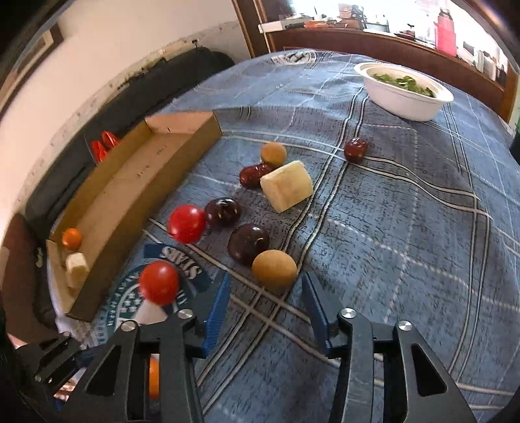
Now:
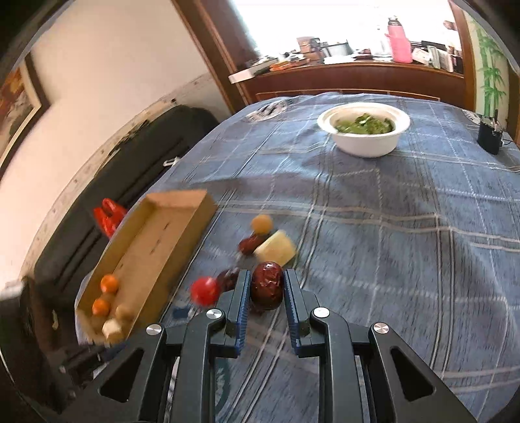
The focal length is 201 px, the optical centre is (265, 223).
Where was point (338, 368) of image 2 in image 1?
on the gripper
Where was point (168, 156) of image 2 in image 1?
[179, 94]
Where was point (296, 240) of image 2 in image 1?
[314, 178]
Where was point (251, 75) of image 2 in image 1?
[282, 28]
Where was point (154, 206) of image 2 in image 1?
[152, 132]
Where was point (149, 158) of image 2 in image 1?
[158, 95]
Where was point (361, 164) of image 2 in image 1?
[397, 120]
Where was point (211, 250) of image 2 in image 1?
[206, 177]
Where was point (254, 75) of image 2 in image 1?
[286, 27]
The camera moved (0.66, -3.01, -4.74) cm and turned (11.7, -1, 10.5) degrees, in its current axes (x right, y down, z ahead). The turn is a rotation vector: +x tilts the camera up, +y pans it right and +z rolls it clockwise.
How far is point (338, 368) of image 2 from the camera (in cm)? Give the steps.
Same point in image 1: it moves with the camera, so can't triangulate
Depth by eye ≈ 4.8 cm
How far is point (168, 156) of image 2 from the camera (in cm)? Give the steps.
Same point in image 1: (179, 94)
Lens distortion: too large to triangulate
Depth by eye ≈ 111.0 cm
